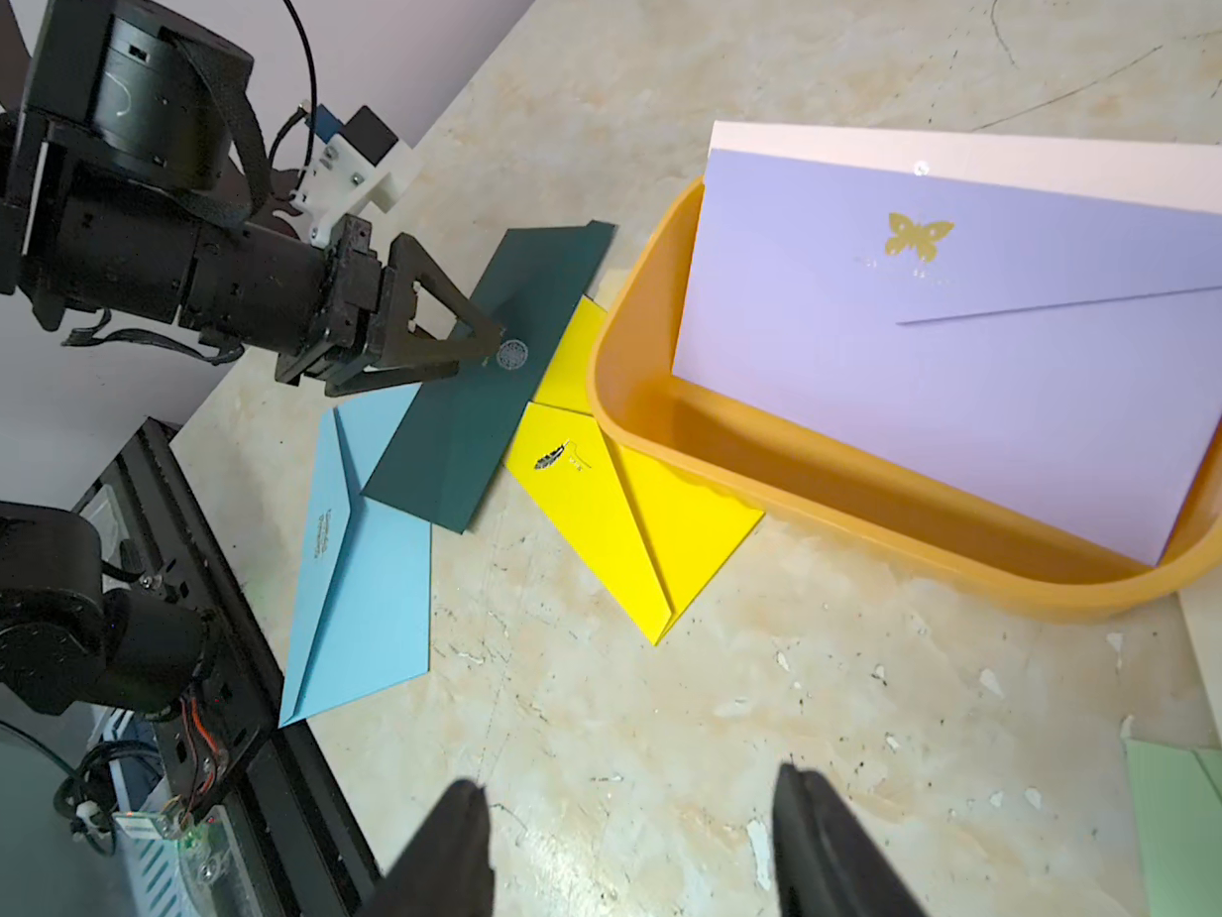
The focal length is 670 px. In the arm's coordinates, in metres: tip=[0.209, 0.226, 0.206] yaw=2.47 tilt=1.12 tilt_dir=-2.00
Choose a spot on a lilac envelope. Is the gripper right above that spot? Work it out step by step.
Lilac envelope: pixel (1028, 365)
Spot straight below the gripper: (874, 881)
Gap right in the image ~ 0.093 m
Gap up in the image ~ 0.152 m
Image right, in the arm's axes = (cos(yaw), sin(yaw)) = (cos(2.47), sin(2.47)) = (-0.783, 0.622)
Image up, in the arm's axes = (-sin(yaw), cos(yaw)) = (-0.622, -0.783)
Move = gap right * image right + gap up * image up = 0.093 * (-0.783, 0.622) + 0.152 * (-0.622, -0.783) = (-0.167, -0.061) m
New position = tip + move = (0.209, 0.226) + (-0.167, -0.061) = (0.042, 0.165) m
Length of the move = sqrt((-0.167)**2 + (-0.061)**2) = 0.178 m
Lined up (within 0.02 m)? 0.178 >= 0.02, so no
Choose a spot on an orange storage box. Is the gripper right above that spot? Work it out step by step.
Orange storage box: pixel (923, 506)
Spot straight below the gripper: (874, 881)
Gap right in the image ~ 0.046 m
Gap up in the image ~ 0.126 m
Image right, in the arm's axes = (cos(yaw), sin(yaw)) = (cos(2.47), sin(2.47)) = (-0.783, 0.622)
Image up, in the arm's axes = (-sin(yaw), cos(yaw)) = (-0.622, -0.783)
Move = gap right * image right + gap up * image up = 0.046 * (-0.783, 0.622) + 0.126 * (-0.622, -0.783) = (-0.114, -0.070) m
New position = tip + move = (0.209, 0.226) + (-0.114, -0.070) = (0.095, 0.156) m
Length of the move = sqrt((-0.114)**2 + (-0.070)**2) = 0.134 m
Lined up (within 0.02 m)? 0.134 >= 0.02, so no
